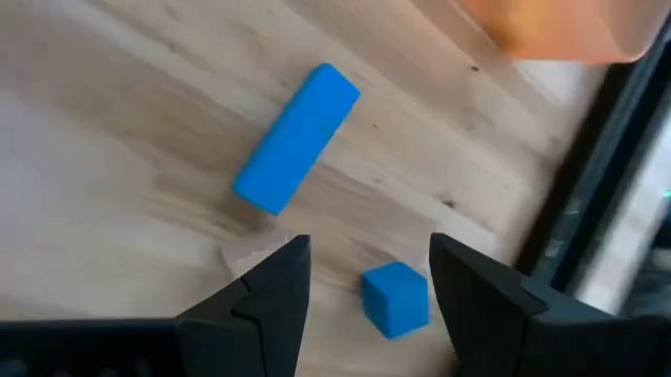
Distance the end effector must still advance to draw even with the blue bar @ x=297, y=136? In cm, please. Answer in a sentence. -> The approach-axis offset between the TCP and the blue bar @ x=297, y=136 is 6.7 cm.
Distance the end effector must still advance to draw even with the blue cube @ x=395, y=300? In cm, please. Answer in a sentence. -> The approach-axis offset between the TCP and the blue cube @ x=395, y=300 is 6.0 cm.
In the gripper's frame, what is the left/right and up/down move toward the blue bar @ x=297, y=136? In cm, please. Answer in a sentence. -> Aligning the claw with the blue bar @ x=297, y=136 in gripper coordinates takes 3.2 cm to the left and 2.2 cm up.
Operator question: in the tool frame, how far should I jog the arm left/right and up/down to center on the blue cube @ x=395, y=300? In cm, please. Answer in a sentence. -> In gripper coordinates, pointing the fingers straight at the blue cube @ x=395, y=300 calls for a shift of 2.0 cm to the right and 6.9 cm down.
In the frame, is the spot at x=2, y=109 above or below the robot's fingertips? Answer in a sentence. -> In the frame, the spot at x=2, y=109 is above the robot's fingertips.
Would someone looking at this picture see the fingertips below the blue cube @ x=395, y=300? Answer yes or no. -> No.
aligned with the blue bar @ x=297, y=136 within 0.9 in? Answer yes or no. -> no
